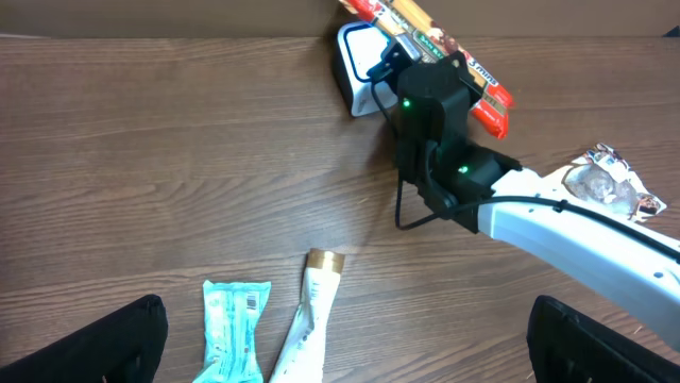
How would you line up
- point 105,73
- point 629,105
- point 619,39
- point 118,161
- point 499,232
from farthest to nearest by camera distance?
point 619,39 → point 629,105 → point 105,73 → point 118,161 → point 499,232

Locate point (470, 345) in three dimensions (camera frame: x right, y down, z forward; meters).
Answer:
(0.186, 0.221, 0.498)

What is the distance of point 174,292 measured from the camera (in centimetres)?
45.3

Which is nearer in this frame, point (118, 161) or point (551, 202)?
point (551, 202)

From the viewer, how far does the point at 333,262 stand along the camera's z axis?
1.558 feet

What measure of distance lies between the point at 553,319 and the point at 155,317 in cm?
9.9

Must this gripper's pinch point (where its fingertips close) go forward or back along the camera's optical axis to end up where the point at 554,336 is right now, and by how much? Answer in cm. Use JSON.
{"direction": "back", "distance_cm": 2.0}

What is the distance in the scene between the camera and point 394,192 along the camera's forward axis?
552mm

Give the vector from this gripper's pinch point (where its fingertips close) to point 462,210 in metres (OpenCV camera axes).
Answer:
(0.128, -0.015, 0.267)

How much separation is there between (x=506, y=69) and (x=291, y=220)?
0.515m

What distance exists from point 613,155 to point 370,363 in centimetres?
56.4

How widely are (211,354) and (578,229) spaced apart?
1.368 feet

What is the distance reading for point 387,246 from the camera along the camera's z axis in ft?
1.714

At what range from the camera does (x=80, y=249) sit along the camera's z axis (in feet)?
1.475

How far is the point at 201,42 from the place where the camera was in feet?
1.887

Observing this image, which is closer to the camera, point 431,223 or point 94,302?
point 94,302

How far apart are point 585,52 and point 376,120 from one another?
20.26 inches

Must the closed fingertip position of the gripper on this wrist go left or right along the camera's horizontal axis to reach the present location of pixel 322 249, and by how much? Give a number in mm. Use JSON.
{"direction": "left", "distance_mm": 27}

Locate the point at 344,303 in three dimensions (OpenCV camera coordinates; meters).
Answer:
(0.004, 0.156, 0.486)

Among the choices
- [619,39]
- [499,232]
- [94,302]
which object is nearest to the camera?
[499,232]

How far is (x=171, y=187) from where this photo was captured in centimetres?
49.4

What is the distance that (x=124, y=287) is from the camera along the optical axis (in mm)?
445

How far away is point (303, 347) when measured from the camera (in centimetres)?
43.6

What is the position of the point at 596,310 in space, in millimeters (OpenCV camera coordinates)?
(408, 188, 547)

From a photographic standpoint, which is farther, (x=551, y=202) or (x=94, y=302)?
(x=94, y=302)

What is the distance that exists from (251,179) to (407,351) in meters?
0.334

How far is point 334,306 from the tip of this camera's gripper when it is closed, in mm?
407
